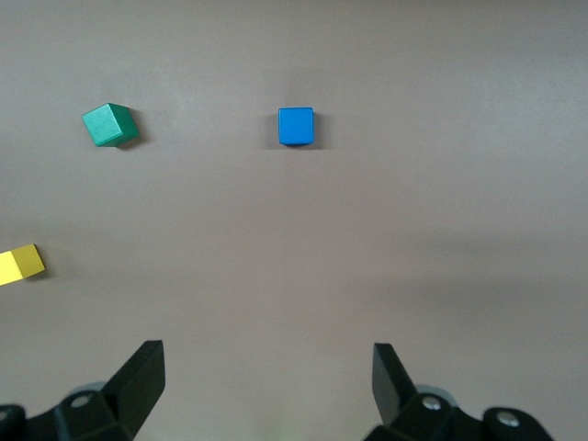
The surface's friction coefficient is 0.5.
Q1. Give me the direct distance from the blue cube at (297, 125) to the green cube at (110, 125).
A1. Straight line: 276mm.

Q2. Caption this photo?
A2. Three colored cubes lie on a plain gray surface in front of black gripper fingers.

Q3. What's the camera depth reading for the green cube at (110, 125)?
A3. It's about 520mm away.

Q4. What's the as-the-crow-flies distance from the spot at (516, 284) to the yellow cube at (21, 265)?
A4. Approximately 821mm.

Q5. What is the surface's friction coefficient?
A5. 0.5

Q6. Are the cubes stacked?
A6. No, they're apart.

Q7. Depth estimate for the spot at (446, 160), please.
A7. 548mm.

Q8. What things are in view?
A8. Green, blue and yellow cubes, black gripper fingers

